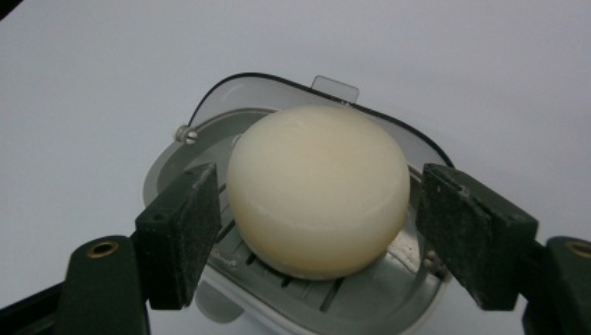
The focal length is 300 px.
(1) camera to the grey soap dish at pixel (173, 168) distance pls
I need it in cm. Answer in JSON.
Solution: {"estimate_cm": 14.2}
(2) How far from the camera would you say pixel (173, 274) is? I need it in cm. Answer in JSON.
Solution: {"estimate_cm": 6.7}
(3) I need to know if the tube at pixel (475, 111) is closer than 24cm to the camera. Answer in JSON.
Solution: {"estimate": null}
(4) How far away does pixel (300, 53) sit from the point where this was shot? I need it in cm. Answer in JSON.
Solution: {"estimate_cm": 21.6}
